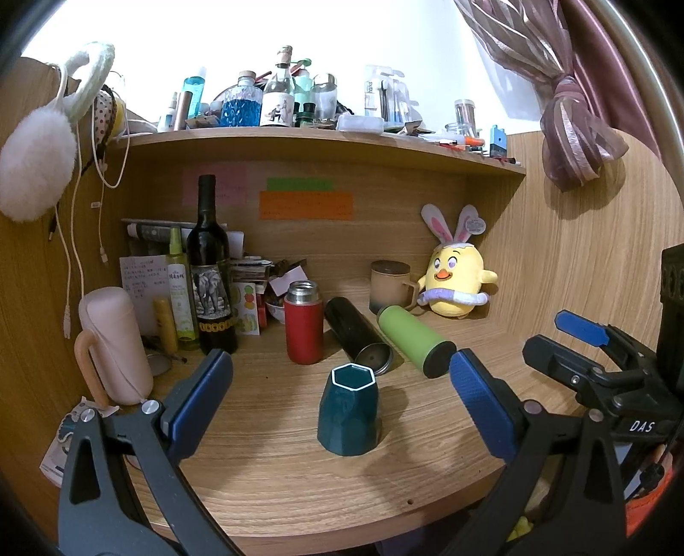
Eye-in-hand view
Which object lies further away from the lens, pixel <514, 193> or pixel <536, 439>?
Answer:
Farther: pixel <514, 193>
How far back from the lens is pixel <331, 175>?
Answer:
I'd say 55.4cm.
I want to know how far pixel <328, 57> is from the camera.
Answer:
Depth: 47.5cm.
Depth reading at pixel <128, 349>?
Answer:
I'd estimate 23.8cm.
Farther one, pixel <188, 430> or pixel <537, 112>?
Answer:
Pixel <537, 112> is the farther one.
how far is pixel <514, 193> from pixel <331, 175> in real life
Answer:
I'd say 41.6cm.
